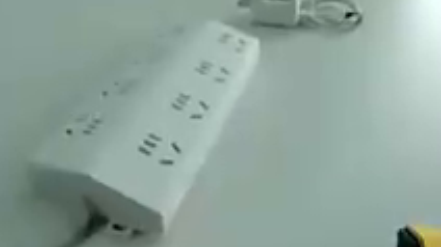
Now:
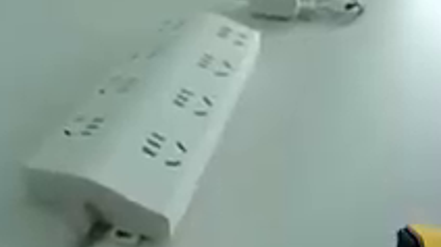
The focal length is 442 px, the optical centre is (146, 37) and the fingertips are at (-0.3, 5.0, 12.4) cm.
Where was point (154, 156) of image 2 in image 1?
[150, 155]
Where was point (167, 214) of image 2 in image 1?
[161, 210]
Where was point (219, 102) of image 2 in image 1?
[215, 106]
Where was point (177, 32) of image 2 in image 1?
[178, 38]
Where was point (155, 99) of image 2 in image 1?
[153, 101]
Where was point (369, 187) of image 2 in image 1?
[367, 190]
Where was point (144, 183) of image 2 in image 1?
[139, 180]
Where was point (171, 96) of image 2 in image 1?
[169, 99]
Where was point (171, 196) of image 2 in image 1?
[165, 193]
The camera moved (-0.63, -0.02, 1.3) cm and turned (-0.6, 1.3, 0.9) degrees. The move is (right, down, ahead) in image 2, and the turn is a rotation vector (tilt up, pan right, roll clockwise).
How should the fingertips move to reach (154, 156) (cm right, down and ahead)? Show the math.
In image 1: (150, 155)
Lens distortion: small
With the camera's turn undone = (150, 155) rotated by (0.6, -1.3, -0.9) degrees = (142, 150)
Disparity in x = 142 - 154 = -12 px
Pixels from centre = 142 - 146 = -4 px
Depth = (focal length · move right - pixels from centre · move ahead) / disparity = (442 · (-0.63) - (-4) · 1.3) / (-12) = (-278.46 - (-5.2)) / (-12) = -273.26 / (-12) = 22.8 cm
Right of the camera ≈ 0.5 cm
Down from the camera ≈ 6.3 cm
Offset = (right, down, depth) - fingertips = (0.5, 6.3, 22.8) - (-0.3, 5.0, 12.4) = (0.8, 1.3, 10.4) cm
Between the fingers? no
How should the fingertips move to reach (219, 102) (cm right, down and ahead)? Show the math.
In image 1: (215, 106)
Lens distortion: small
With the camera's turn undone = (215, 106) rotated by (0.6, -1.3, -0.9) degrees = (206, 100)
Disparity in x = 206 - 219 = -13 px
Pixels from centre = 206 - 146 = 60 px
Depth = (focal length · move right - pixels from centre · move ahead) / disparity = (442 · (-0.63) - 60 · 1.3) / (-13) = (-278.46 - 78) / (-13) = -356.46 / (-13) = 27.4 cm
Right of the camera = (x - centre x) · depth / focal length = (219 - 146) · 27.4 / 442 = 4.5 cm
Down from the camera = (y - centre y) · depth / focal length = (102 - 37) · 27.4 / 442 = 4.0 cm
Offset = (right, down, depth) - fingertips = (4.5, 4.0, 27.4) - (-0.3, 5.0, 12.4) = (4.8, -1.0, 15.0) cm
Between the fingers? no
